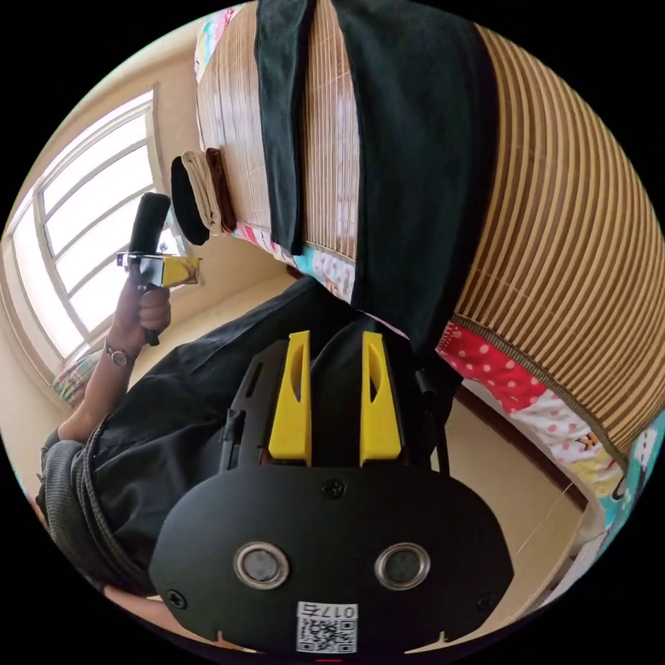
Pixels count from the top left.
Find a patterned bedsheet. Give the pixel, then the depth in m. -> [484, 352], 0.122 m
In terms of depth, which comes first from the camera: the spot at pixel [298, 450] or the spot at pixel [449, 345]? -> The spot at pixel [298, 450].
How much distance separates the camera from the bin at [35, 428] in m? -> Bin not visible.
